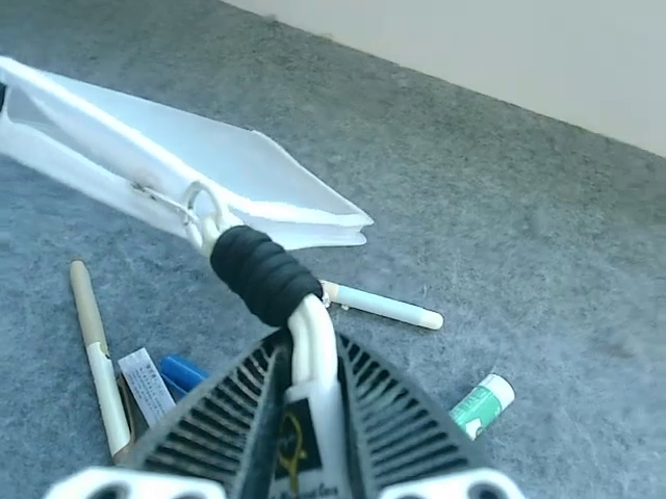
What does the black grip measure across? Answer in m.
0.017 m.

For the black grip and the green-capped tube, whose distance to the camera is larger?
The green-capped tube.

